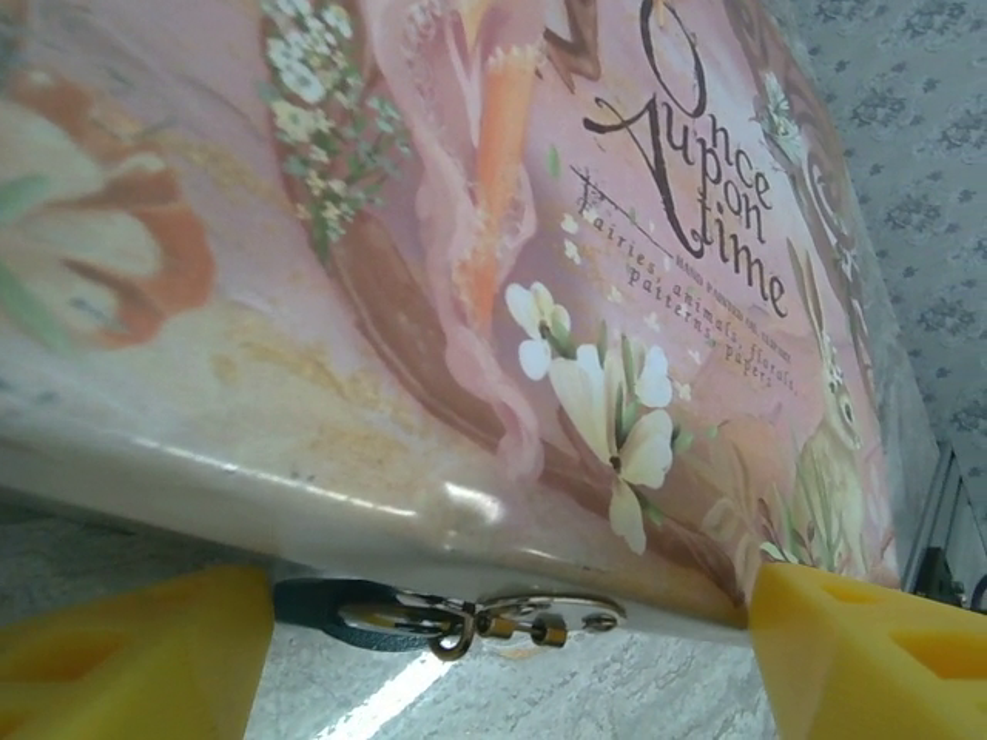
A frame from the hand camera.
Under 0.074 meters from my fingertips to the pink illustrated tin seen at (509,262)? Yes or no? yes
